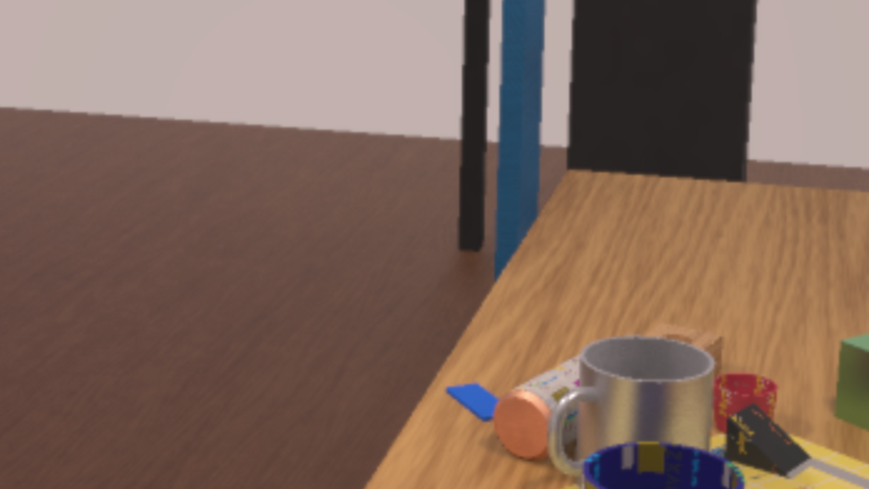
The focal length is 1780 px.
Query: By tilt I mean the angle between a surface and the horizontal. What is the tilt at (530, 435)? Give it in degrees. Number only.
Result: 90
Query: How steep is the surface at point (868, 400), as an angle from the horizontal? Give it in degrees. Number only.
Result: 90
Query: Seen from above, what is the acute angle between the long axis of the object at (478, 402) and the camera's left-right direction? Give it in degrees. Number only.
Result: 65
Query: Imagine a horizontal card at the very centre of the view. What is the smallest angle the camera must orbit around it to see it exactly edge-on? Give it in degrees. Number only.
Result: 17
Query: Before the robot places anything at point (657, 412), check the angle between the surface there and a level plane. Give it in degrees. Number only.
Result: 90
